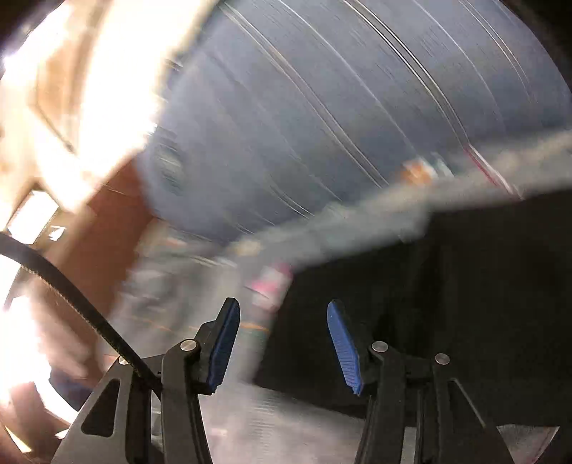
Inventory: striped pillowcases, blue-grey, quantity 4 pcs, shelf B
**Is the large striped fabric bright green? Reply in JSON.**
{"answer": "no"}

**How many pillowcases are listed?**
4 pcs

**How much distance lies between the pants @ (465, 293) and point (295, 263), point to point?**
~8.7 inches

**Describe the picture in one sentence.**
Black gripper fingers reach toward dark fabric lying on a greyish surface, with a large blue-grey striped cushion-like item behind and a blurry, bright area to the left.

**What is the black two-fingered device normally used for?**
Gripping and picking up objects

